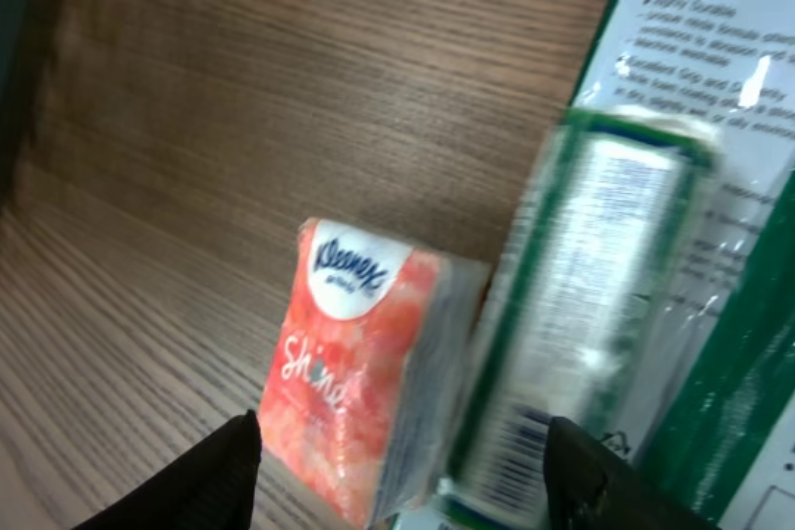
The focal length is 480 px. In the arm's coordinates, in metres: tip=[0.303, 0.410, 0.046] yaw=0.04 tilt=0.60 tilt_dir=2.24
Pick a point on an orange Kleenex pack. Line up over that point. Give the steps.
Orange Kleenex pack: pixel (368, 362)
Going straight down, the gripper lands at: (452, 399)
Offset right in the picture ≈ -0.020 m
Offset up in the picture ≈ 0.010 m
Picture right, in the arm's axes = (cos(yaw), sin(yaw)) = (cos(0.04), sin(0.04)) = (0.999, 0.040)
Picture up, in the arm's axes = (-sin(yaw), cos(yaw)) = (-0.040, 0.999)
Move = offset right * picture right + offset up * picture up = -0.020 * (0.999, 0.040) + 0.010 * (-0.040, 0.999) = (-0.020, 0.009) m
New position = tip + move = (0.303, 0.410) + (-0.020, 0.009) = (0.283, 0.419) m
Distance to move = sqrt((-0.020)^2 + 0.009^2) = 0.022 m
Lined up before the move (within 0.02 m)? 0.022 >= 0.02, so no
